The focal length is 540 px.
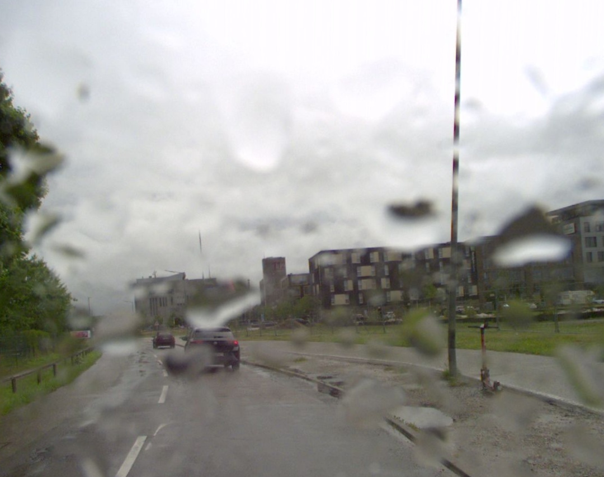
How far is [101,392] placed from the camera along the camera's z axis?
12307 millimetres

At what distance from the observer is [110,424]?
7.91 meters

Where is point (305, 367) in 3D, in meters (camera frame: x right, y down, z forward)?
(0.03, 4.30, 18.11)

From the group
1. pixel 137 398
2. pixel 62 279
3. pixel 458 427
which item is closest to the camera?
pixel 458 427

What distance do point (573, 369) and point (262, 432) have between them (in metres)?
7.25

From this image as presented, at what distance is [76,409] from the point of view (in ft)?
32.3

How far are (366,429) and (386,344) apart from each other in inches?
632

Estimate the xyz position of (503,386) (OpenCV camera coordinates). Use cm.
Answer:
(351, 264, 997)

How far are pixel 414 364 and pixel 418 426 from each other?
763cm

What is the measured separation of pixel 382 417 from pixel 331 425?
1.10m

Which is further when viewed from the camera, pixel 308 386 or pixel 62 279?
pixel 62 279

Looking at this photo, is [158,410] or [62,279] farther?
[62,279]

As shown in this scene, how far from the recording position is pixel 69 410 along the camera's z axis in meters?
9.83

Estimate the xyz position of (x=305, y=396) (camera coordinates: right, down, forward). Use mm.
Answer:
(6, 3219, 10993)

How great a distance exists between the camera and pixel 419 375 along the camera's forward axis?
43.4 feet

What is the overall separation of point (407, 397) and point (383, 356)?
812 centimetres

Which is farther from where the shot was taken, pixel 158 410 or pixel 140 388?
pixel 140 388

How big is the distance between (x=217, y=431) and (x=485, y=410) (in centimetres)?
413

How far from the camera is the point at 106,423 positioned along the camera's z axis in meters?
8.01

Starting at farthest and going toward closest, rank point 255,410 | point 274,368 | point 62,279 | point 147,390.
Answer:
point 62,279
point 274,368
point 147,390
point 255,410

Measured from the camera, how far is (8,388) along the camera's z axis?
14.5m

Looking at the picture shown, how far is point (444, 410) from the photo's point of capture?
863cm

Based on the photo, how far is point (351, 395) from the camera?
10.7 m
